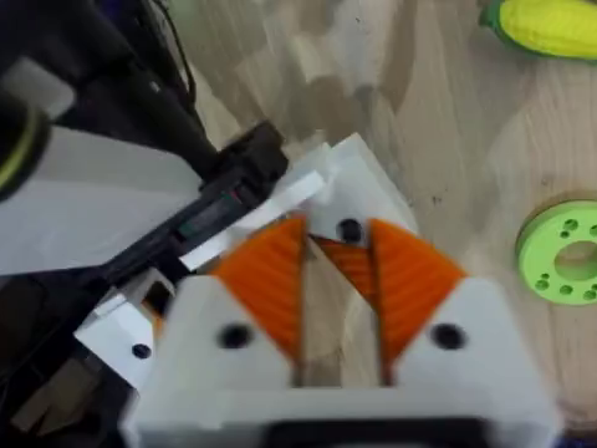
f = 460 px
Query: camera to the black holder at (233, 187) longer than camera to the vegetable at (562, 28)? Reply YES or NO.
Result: NO
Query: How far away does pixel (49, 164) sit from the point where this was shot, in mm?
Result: 125 mm
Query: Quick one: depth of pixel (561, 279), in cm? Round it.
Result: 35 cm
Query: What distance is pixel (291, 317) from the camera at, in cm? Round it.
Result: 12 cm
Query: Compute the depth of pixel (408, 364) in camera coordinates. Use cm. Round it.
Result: 11 cm
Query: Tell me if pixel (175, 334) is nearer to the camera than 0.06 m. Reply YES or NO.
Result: NO
